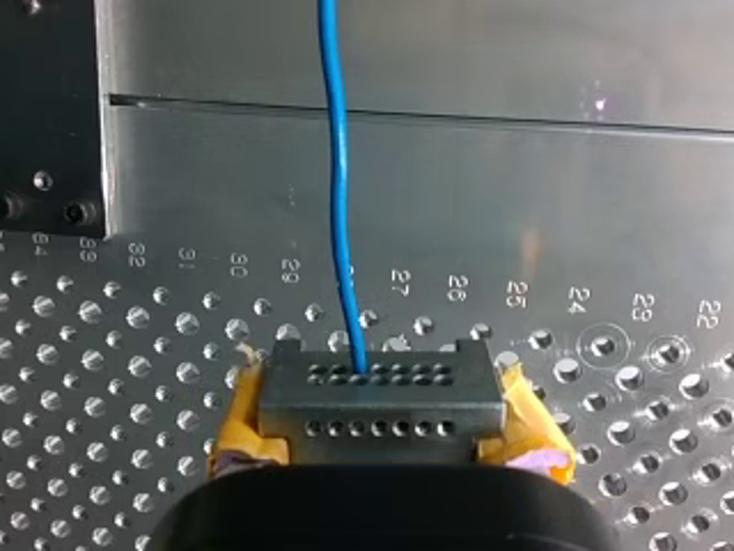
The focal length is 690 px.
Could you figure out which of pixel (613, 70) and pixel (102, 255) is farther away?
pixel (102, 255)
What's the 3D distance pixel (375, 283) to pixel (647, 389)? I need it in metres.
0.098 m
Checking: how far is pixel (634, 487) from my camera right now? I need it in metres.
0.240 m
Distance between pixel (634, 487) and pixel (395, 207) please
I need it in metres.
0.128 m
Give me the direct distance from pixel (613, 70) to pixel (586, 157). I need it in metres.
0.026 m
